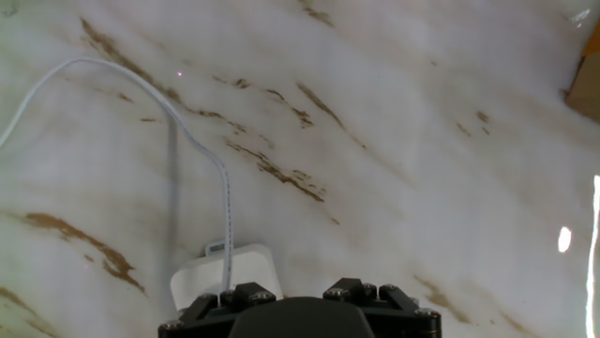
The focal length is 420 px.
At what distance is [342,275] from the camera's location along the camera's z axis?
1.101 feet

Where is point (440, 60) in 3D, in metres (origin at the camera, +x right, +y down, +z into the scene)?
(0.103, -0.086, 0.321)

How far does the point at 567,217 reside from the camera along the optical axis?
32.9cm

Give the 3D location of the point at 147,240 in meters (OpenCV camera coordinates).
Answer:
(-0.123, 0.052, 0.336)

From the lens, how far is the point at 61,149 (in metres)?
0.331

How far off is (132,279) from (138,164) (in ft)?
0.300

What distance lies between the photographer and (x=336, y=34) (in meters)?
0.321

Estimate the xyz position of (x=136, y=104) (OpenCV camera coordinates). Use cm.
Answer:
(-12.9, -5.4, 32.8)

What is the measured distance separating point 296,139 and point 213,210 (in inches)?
3.40

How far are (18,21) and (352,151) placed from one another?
275 millimetres

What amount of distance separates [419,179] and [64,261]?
28.8cm

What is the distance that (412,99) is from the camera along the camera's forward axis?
12.76 inches

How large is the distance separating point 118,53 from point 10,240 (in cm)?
17.2

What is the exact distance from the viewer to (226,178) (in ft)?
1.084

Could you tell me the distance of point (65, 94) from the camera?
0.328 m

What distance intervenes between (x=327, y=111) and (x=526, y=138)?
15.3 cm

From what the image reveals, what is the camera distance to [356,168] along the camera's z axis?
0.329 m

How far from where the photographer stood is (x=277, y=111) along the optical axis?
32.6 centimetres
